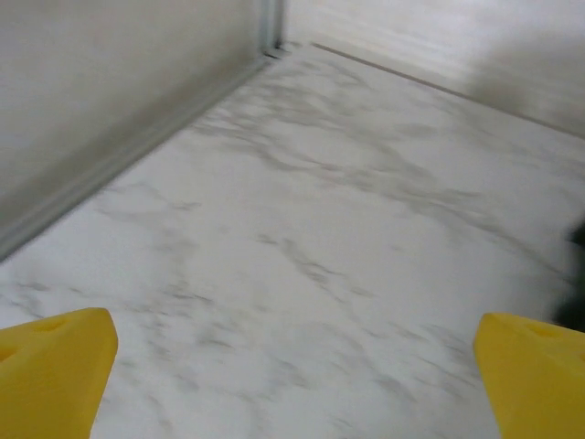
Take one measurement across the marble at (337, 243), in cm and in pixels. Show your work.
Real size: about 43.8 cm
Endpoints: (32, 243), (565, 243)
Apparent size = 565 - 32 = 533 px
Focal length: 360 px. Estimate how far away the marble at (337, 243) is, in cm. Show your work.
Depth = focal length * real size / apparent size = 360 * 43.8 / 533 = 29.6 cm
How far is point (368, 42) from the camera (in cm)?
49.1
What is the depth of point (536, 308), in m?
0.266
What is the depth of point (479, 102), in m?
0.461
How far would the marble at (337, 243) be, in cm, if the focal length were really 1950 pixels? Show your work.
Depth = focal length * real size / apparent size = 1950 * 43.8 / 533 = 160.2 cm
